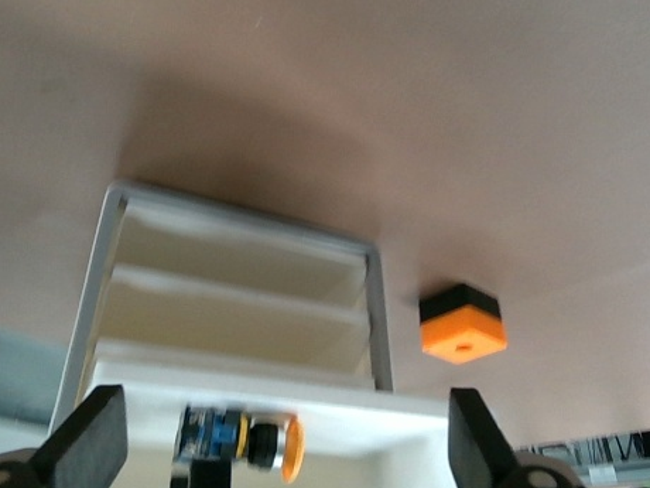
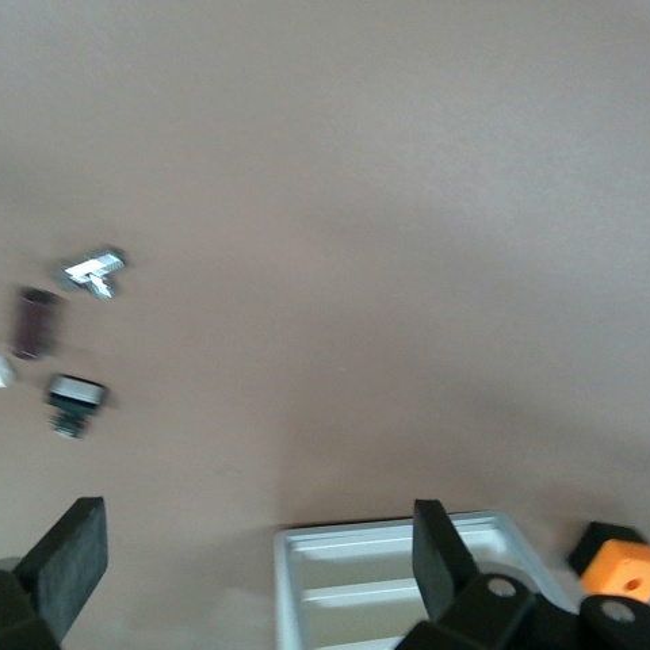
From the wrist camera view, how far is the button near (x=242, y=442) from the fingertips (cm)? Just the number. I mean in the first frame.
23.8
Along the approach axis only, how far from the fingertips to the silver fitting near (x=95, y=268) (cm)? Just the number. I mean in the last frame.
31.0
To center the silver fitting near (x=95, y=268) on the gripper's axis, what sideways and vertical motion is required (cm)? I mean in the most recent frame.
left: 16.6, up: 9.1
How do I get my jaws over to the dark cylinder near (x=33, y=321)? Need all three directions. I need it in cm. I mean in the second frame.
left: 22.6, up: 4.3, forward: 31.5
